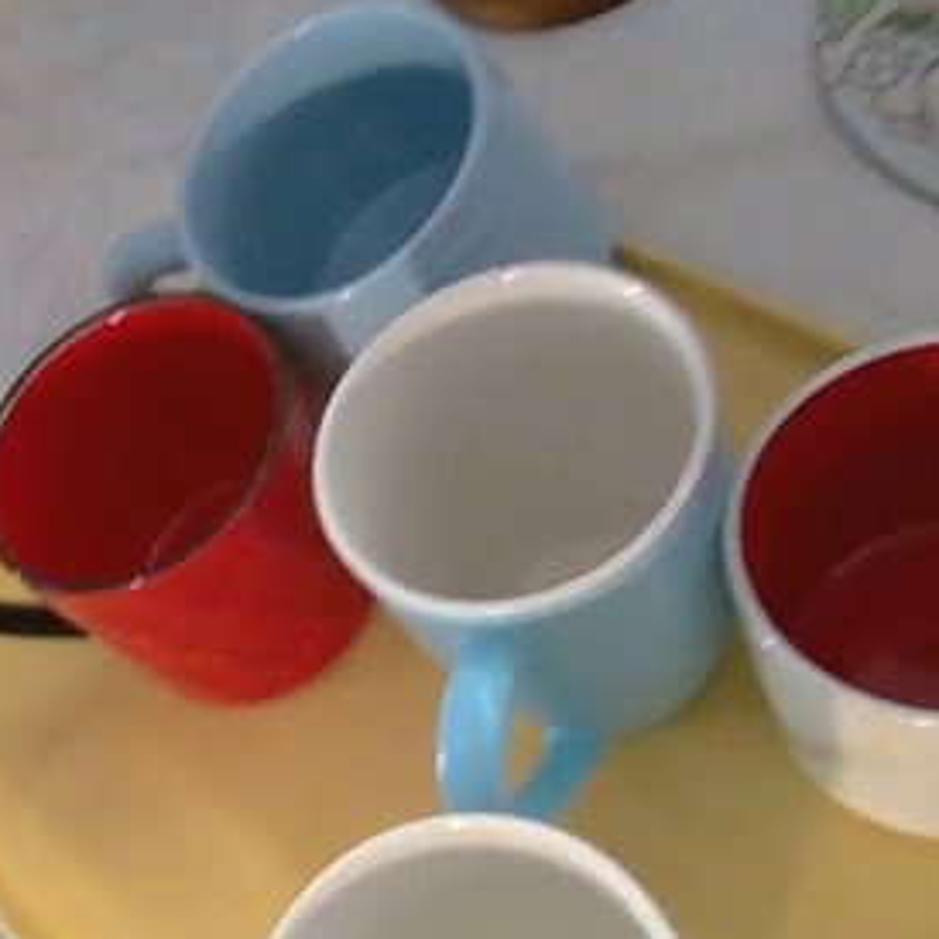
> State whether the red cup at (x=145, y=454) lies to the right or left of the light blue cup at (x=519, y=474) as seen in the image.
left
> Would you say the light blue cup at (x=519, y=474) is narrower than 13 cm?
yes
